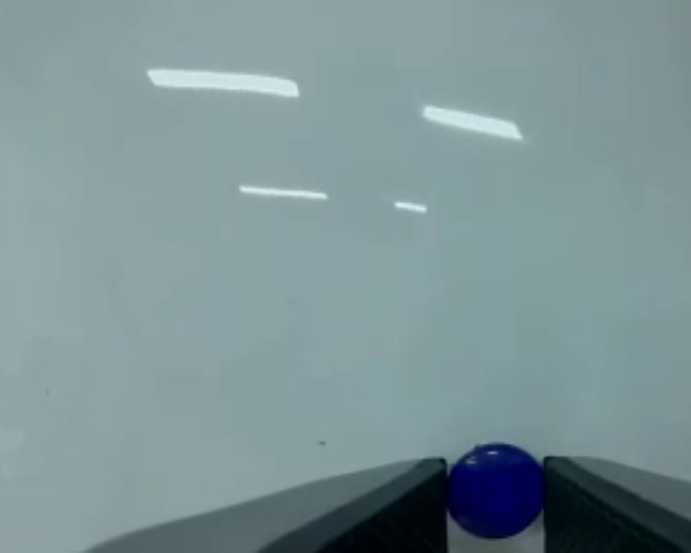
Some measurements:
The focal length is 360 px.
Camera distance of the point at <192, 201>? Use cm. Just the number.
13.3
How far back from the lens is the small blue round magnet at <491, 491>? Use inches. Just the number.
3.7
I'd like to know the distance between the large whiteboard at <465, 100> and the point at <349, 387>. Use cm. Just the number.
9.8
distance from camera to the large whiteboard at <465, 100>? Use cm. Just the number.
11.0
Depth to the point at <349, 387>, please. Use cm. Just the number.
10.9
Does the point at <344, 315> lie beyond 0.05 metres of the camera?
yep
